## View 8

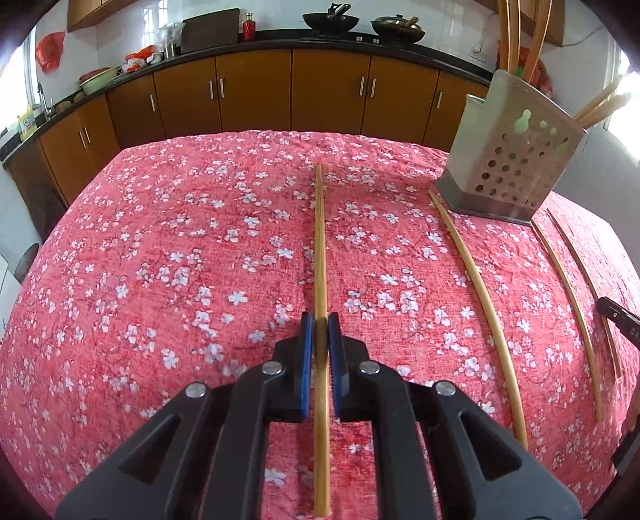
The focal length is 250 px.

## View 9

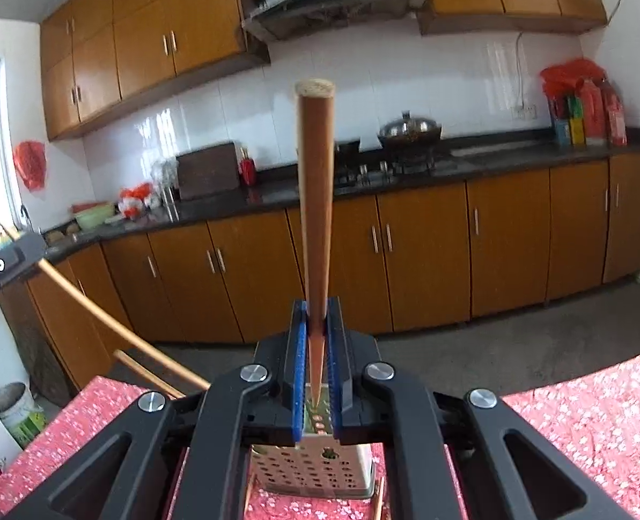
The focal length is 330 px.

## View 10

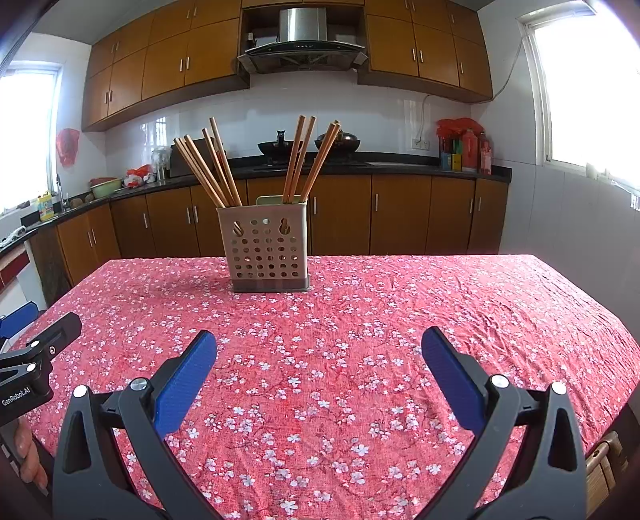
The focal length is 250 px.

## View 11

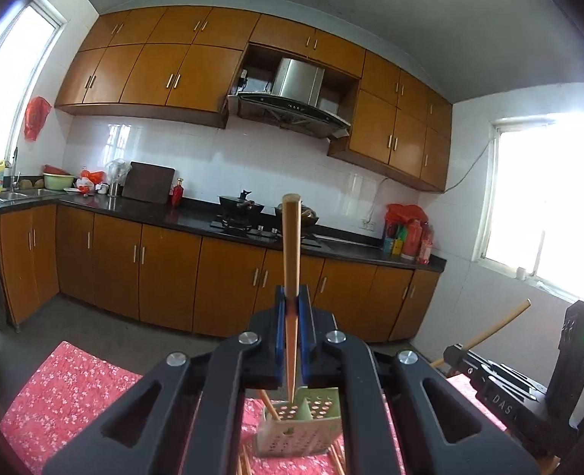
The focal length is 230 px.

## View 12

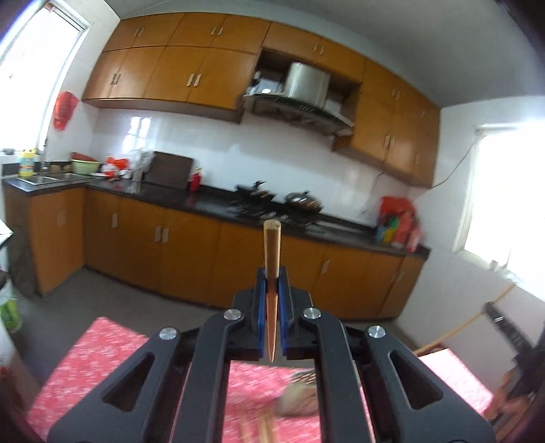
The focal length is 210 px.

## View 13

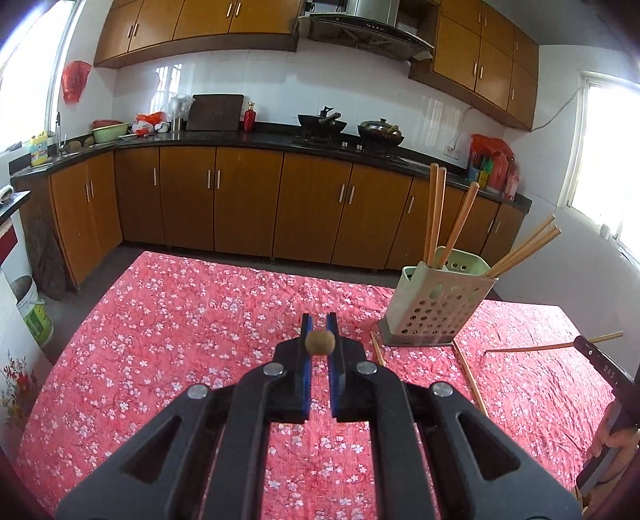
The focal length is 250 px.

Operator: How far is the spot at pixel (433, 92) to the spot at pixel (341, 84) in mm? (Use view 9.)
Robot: 520 millimeters
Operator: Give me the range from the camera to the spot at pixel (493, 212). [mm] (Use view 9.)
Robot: 1251 millimeters
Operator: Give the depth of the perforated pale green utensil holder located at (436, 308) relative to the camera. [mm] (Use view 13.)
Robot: 299 millimeters
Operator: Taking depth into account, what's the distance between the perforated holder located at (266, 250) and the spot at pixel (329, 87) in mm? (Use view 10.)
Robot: 1893 millimeters
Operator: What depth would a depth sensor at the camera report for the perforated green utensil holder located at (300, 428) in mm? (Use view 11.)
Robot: 235 millimeters
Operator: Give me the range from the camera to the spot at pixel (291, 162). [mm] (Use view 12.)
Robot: 1850 millimeters
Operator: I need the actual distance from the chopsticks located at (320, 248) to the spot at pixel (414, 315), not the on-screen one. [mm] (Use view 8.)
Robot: 74 millimeters
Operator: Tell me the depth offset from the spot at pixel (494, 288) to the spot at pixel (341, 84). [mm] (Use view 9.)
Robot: 252 millimeters
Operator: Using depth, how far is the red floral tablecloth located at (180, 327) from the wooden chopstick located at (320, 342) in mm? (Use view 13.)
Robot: 280 millimeters
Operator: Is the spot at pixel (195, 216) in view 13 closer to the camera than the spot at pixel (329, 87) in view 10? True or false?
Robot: true
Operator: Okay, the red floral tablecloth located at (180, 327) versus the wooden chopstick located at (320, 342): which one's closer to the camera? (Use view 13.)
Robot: the wooden chopstick
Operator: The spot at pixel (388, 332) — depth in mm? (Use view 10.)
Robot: 295 millimeters
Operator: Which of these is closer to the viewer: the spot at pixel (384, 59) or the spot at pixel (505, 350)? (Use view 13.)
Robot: the spot at pixel (505, 350)
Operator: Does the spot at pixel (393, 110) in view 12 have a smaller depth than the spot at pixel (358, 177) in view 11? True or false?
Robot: true
